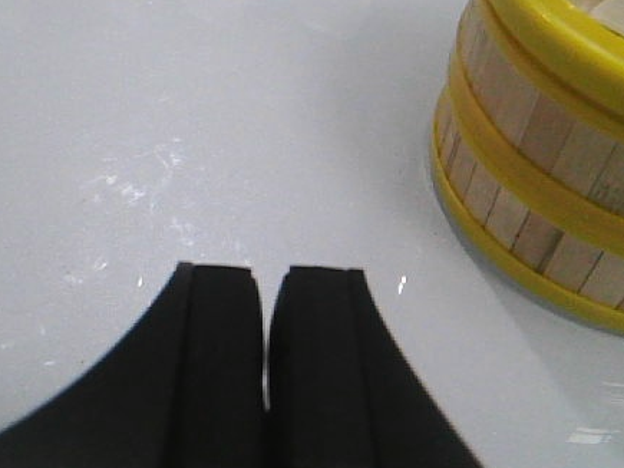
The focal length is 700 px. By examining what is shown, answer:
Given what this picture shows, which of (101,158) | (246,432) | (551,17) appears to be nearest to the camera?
(246,432)

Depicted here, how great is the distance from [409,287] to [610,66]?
150 millimetres

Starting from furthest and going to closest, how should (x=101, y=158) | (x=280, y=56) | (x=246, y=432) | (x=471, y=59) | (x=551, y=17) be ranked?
1. (x=280, y=56)
2. (x=101, y=158)
3. (x=471, y=59)
4. (x=551, y=17)
5. (x=246, y=432)

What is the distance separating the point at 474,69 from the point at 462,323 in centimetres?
12.4

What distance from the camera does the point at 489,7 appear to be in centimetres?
30.9

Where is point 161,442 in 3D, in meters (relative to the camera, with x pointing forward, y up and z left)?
(0.071, -0.020, 0.015)

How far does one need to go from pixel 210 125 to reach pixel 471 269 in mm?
175

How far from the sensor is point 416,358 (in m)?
0.346

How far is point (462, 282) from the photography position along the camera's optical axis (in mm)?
371

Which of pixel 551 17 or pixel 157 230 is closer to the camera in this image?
pixel 551 17

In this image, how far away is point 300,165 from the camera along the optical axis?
0.412 m

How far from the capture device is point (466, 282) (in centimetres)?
37.1

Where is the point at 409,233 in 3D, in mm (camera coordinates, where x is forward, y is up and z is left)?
(388, 1, -53)

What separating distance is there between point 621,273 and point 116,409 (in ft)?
0.976

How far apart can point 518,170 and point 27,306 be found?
24.5 centimetres

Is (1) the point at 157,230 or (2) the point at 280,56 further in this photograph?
(2) the point at 280,56

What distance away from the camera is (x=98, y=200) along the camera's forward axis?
0.389 m

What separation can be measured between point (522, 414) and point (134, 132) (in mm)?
261

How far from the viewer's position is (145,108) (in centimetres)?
43.3

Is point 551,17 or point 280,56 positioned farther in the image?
point 280,56

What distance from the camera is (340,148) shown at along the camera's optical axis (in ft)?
1.382

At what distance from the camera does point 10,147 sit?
408 mm

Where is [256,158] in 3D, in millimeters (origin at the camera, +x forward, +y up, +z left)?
(414, 44, 33)
